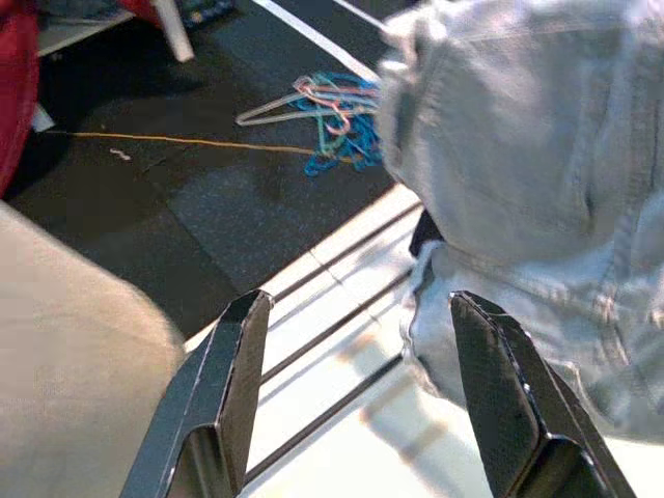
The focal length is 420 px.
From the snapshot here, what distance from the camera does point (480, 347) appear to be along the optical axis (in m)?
0.095

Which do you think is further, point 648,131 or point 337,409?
point 337,409

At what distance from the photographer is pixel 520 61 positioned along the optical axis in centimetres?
24.4

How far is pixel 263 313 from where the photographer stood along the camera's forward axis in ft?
0.347

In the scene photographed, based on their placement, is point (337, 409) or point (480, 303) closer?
point (480, 303)

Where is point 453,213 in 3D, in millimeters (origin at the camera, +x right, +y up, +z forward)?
(94, 26, 335)

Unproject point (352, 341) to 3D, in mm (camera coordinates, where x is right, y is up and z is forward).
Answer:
(33, -193, 847)

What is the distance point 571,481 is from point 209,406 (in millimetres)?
60

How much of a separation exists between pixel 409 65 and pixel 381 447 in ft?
2.171

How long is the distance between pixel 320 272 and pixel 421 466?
1.381 feet

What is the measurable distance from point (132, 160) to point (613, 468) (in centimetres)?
125.4

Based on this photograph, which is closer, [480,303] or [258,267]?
[480,303]

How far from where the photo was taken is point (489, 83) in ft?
0.842

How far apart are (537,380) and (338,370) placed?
77.4 centimetres

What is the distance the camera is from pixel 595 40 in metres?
0.216

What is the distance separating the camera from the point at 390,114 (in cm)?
31.8

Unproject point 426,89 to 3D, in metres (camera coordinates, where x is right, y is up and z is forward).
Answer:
(0.062, 0.106, 0.288)

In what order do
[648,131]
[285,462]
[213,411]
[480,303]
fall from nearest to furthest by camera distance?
[213,411] < [480,303] < [648,131] < [285,462]

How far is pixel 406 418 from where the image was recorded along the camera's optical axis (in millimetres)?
768

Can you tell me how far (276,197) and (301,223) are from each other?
0.338 feet

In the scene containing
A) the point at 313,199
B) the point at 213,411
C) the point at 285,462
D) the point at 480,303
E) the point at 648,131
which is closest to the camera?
the point at 213,411

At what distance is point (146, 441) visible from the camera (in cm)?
6.8

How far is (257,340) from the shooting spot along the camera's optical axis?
10.0 cm
